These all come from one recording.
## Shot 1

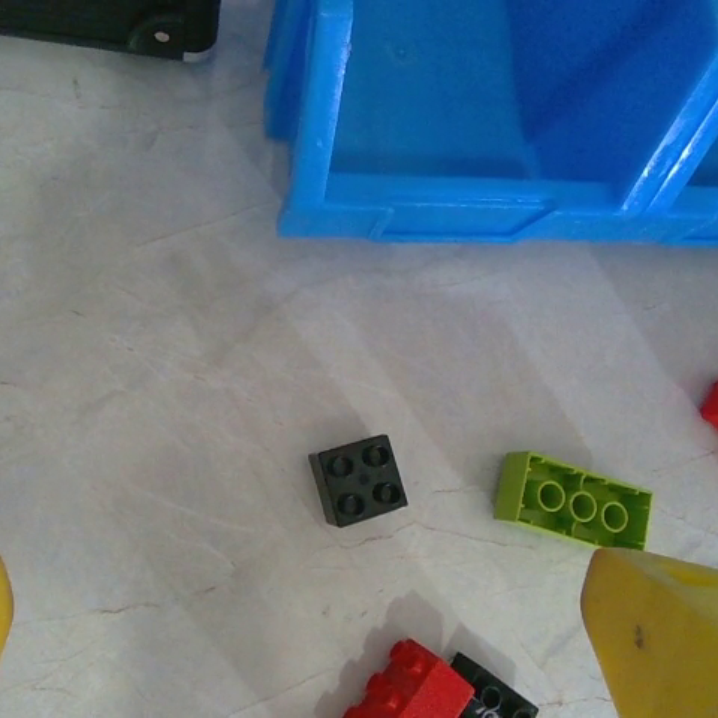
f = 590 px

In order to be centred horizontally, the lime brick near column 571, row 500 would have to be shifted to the left.
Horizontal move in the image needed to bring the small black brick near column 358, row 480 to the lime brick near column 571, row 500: right.
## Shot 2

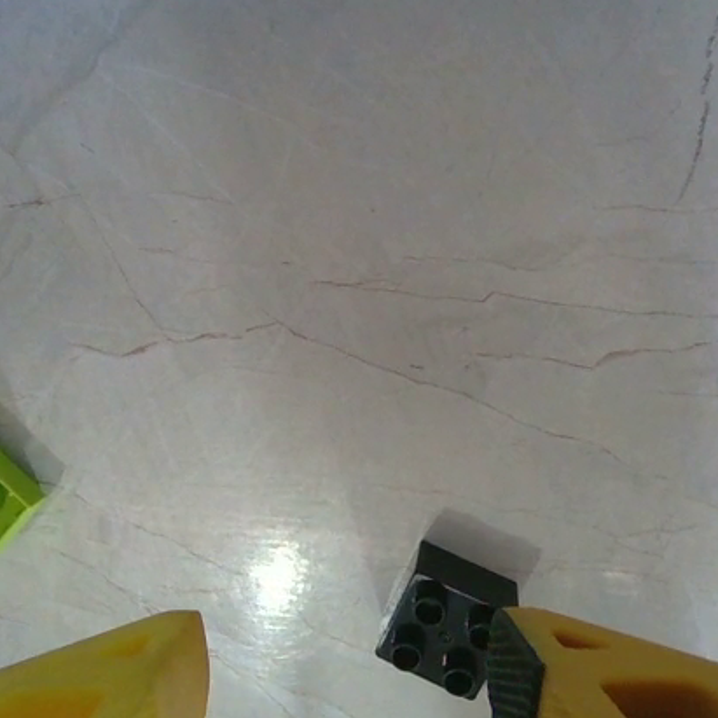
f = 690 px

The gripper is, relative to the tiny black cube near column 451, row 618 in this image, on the left.
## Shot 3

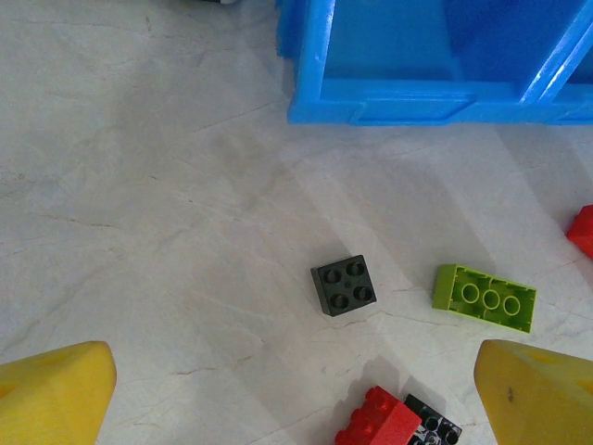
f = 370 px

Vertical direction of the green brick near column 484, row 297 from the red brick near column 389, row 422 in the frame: up
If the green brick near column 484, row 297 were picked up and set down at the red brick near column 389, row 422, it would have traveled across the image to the left.
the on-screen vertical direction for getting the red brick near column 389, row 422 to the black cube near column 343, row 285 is up
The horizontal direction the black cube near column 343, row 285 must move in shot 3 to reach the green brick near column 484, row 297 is right.
